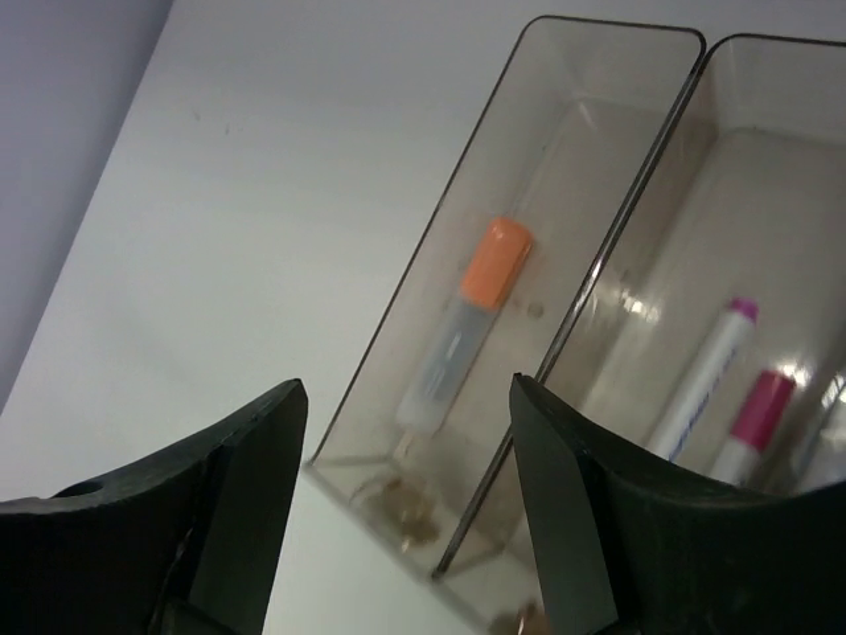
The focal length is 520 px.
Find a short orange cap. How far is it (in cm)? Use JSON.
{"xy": [500, 254], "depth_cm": 25.6}
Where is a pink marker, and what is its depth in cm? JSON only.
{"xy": [754, 429], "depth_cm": 19.4}
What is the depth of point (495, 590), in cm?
20.8
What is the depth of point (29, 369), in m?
0.540
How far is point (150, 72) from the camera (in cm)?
53.0
